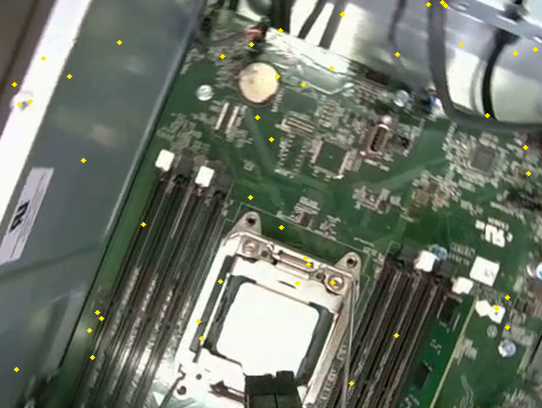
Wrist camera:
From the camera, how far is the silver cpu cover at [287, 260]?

The silver cpu cover at [287, 260] appears at a camera distance of 9.8 in.

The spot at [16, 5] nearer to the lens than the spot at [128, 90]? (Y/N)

Y

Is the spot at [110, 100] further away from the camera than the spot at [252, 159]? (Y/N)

N

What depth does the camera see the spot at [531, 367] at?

From the lens, the spot at [531, 367] is about 10.4 in away.

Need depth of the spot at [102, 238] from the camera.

Relative to the camera, the spot at [102, 238] sits at a depth of 9.4 in.

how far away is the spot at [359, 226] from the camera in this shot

The spot at [359, 226] appears at a camera distance of 10.2 in.

